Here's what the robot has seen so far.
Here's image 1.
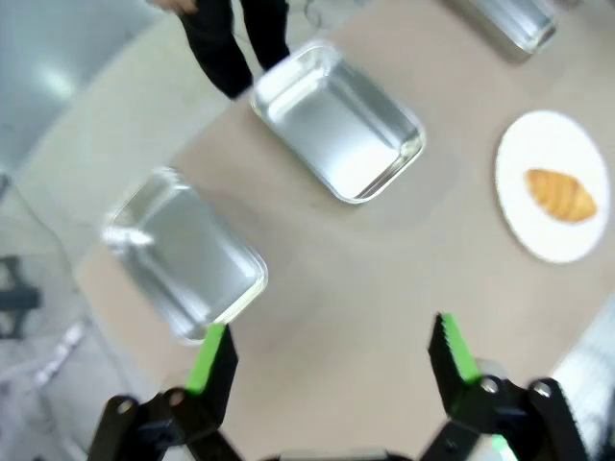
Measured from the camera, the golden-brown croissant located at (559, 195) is 38cm away.
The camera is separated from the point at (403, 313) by 42cm.
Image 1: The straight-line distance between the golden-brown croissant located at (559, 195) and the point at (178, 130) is 139cm.
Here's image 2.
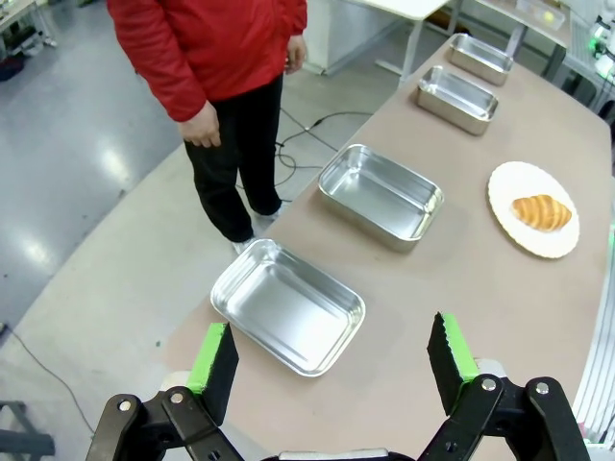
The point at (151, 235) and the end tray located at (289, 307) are 133cm apart.
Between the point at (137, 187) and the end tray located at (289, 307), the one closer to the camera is the end tray located at (289, 307).
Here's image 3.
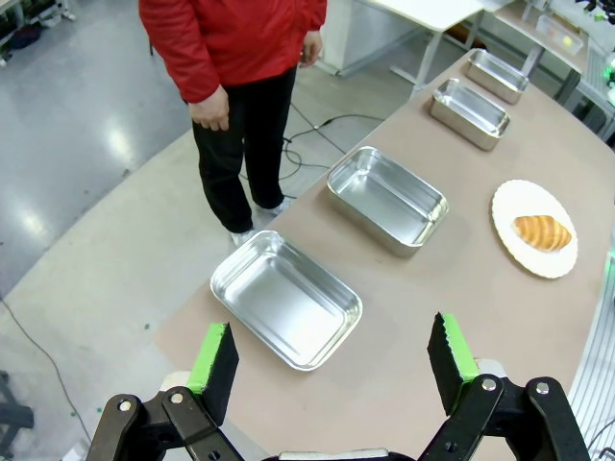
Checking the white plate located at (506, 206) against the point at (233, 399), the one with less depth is the point at (233, 399).
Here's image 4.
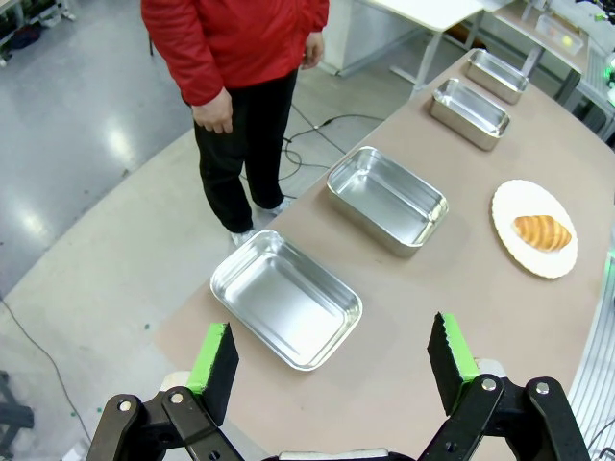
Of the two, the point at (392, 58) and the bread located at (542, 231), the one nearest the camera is the bread located at (542, 231).
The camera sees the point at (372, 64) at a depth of 229cm.
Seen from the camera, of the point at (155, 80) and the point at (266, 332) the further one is the point at (155, 80).
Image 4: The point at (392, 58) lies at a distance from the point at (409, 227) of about 231cm.
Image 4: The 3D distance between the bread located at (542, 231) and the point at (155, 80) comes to 241cm.
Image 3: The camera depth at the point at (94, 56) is 226cm.
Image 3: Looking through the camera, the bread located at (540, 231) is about 56cm away.
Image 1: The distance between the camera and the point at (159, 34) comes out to 140cm.
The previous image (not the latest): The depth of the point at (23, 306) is 129cm.
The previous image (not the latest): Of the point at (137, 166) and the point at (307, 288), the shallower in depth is the point at (307, 288).
